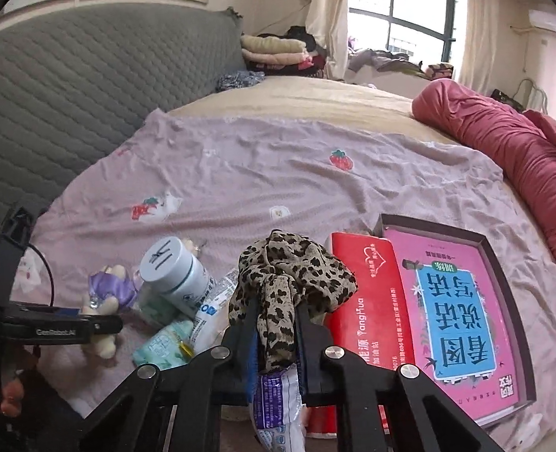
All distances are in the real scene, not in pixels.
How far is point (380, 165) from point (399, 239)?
0.809 feet

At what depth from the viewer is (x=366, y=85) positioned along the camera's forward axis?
2.109m

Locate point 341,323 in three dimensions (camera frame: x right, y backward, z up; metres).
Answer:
(0.046, -0.162, -0.070)

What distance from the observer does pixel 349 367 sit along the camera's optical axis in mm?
63

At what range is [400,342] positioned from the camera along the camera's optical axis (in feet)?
0.486

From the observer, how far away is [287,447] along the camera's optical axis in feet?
0.327

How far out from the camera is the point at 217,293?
0.213 m

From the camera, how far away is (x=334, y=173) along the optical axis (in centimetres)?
46.9

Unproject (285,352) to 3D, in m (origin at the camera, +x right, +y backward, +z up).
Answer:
(0.003, -0.088, -0.051)

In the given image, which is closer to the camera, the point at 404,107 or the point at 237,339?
the point at 237,339

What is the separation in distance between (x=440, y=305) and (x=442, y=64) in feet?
10.554

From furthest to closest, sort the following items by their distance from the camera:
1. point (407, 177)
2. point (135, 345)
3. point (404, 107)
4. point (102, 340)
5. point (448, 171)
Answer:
1. point (404, 107)
2. point (448, 171)
3. point (407, 177)
4. point (135, 345)
5. point (102, 340)

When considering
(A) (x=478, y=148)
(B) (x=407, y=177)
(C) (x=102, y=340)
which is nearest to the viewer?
(C) (x=102, y=340)

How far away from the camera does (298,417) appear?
11.3 centimetres

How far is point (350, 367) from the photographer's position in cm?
6.3

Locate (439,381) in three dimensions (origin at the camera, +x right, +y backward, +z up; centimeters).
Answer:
(17.8, -18.0, -16.6)

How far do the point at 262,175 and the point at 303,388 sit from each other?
435mm

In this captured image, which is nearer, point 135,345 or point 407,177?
point 135,345

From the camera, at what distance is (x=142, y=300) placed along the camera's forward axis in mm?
208

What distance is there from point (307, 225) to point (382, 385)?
315mm

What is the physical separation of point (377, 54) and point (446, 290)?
3001 millimetres

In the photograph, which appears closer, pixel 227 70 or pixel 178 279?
pixel 178 279

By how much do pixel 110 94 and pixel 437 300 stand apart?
98.2 cm
